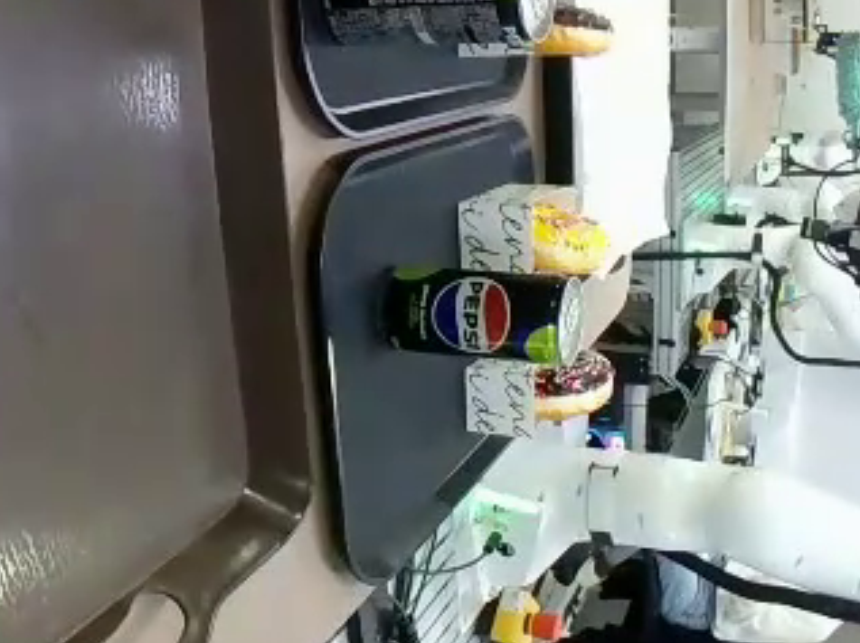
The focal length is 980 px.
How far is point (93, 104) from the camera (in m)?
0.34
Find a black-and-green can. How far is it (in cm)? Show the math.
Pixel: (440, 310)
Endpoints: (383, 307), (578, 321)
Size in the image = sqrt((578 - 383)^2 + (321 - 307)^2) = 196 px
Real size ≈ 11.9 cm
Depth = focal length * real size / size in the image = 980 * 11.9 / 196 = 59.5 cm
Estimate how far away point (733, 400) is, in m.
2.85
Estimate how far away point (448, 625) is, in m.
1.15
